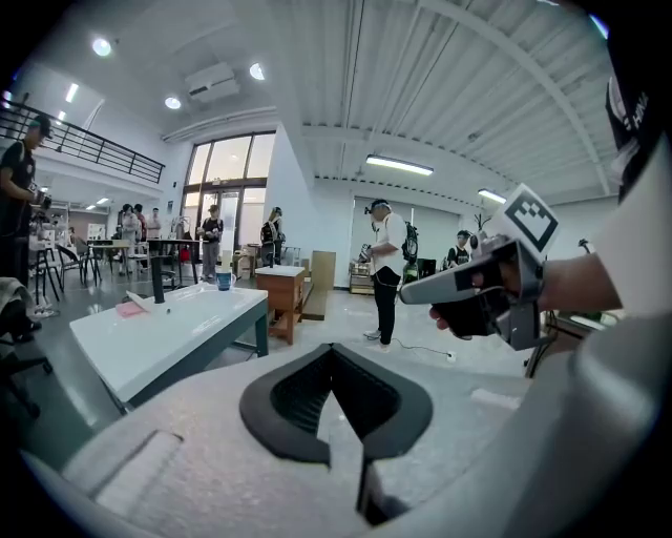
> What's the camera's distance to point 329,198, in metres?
3.918 m
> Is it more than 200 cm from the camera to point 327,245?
yes
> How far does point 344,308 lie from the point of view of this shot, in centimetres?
285.3 cm
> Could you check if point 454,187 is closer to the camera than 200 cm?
no
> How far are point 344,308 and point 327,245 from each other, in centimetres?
180.4 cm
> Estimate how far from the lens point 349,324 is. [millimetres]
2230 mm
